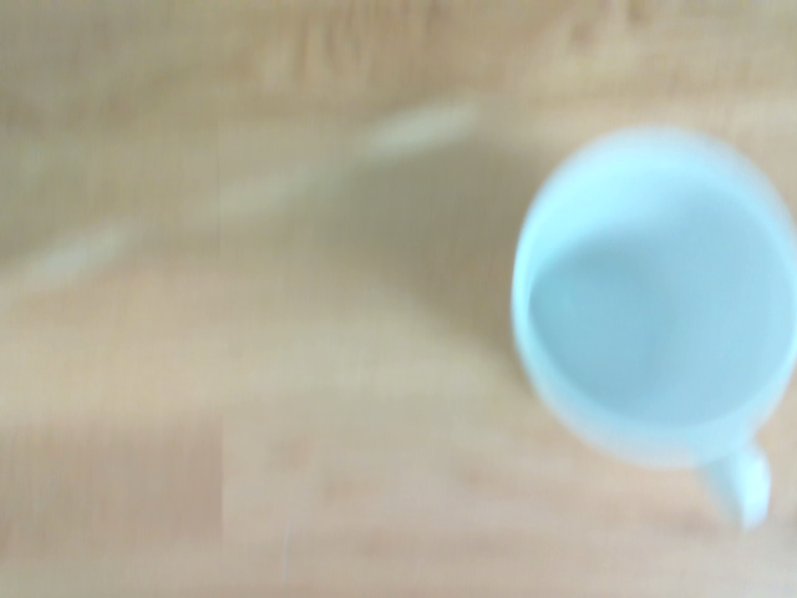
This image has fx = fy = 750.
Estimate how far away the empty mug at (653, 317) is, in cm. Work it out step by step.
Physical size ≈ 13.8 cm
Endpoints: (627, 458), (688, 135)
Apparent size = √((688 - 627)² + (458 - 135)²) = 329 px
Distance = focal length × physical size / apparent size = 750 × 13.8 / 329 = 31.5 cm
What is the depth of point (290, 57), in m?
0.322
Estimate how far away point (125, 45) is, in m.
0.323
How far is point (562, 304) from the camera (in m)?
0.310
